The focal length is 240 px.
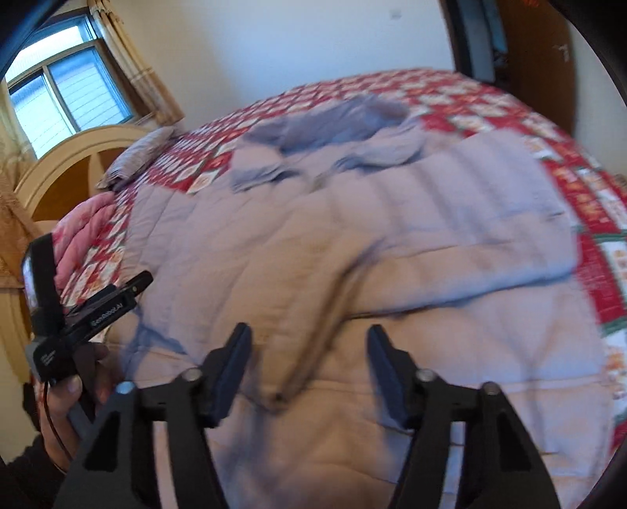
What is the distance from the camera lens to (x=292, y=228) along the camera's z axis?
17.1 cm

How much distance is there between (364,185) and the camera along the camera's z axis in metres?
0.21

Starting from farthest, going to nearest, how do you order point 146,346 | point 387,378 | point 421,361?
point 146,346, point 421,361, point 387,378

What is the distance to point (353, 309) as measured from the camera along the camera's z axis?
0.465 feet

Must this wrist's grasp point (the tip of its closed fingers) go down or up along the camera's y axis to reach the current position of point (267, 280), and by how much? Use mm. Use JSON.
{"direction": "up", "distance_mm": 28}

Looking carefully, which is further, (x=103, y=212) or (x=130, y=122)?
(x=130, y=122)

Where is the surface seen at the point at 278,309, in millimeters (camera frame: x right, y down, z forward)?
(-16, 25, 137)

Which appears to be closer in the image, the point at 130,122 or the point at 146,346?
the point at 146,346

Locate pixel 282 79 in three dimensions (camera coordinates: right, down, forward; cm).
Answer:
(-20.0, -159.0, 157.5)

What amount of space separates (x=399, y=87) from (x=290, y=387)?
2.767 ft

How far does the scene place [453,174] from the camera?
0.17 metres

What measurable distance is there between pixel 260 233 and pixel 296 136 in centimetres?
23.7

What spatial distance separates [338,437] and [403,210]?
0.549 ft

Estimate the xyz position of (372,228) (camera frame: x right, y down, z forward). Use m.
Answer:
(0.052, -0.030, 0.181)

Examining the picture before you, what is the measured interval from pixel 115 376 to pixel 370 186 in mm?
320

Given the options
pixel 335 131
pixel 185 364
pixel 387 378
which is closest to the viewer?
pixel 387 378

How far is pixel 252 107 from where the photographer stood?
1.00m

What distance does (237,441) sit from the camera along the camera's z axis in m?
0.11

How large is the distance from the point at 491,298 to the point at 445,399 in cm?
9.5

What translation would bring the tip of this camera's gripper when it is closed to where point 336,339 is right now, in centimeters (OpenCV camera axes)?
(1.6, 0.6, 0.8)

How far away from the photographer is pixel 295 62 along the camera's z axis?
1.45 meters

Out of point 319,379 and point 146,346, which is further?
point 146,346

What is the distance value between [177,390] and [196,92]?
234.8cm

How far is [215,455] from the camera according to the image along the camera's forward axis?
0.349 feet

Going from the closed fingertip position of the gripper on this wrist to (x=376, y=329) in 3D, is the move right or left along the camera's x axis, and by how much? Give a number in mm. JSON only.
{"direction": "right", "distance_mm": 32}

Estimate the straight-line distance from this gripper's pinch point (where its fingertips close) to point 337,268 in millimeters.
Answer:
43

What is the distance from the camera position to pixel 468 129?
0.29 meters
